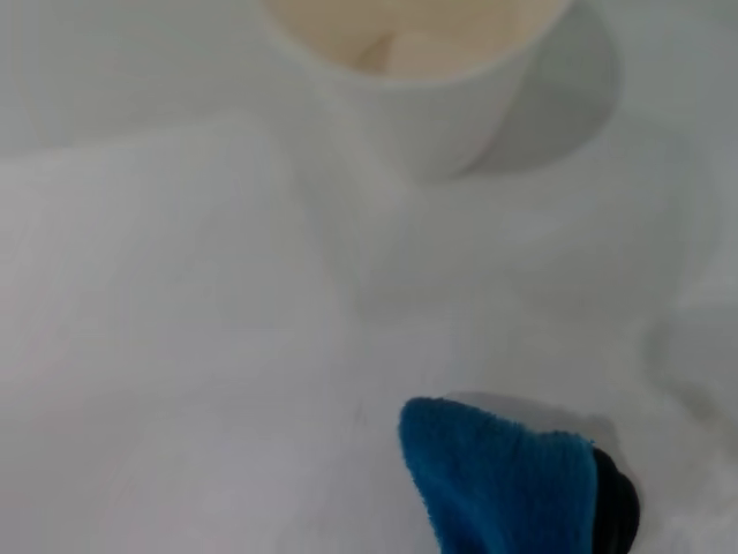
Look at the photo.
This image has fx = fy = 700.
Give me the direct distance from the spot at (193,139) to the spot at (554,302). [m]
Answer: ~0.142 meters.
What's the distance to the spot at (554,302) from the camera position? [m]
Answer: ~0.228 meters.
How far does the spot at (83,274) lie from the point of view of this shot? [m]
Answer: ~0.249 meters.
What's the camera depth reading for the spot at (456,254)? [m]
Answer: ~0.236 meters.
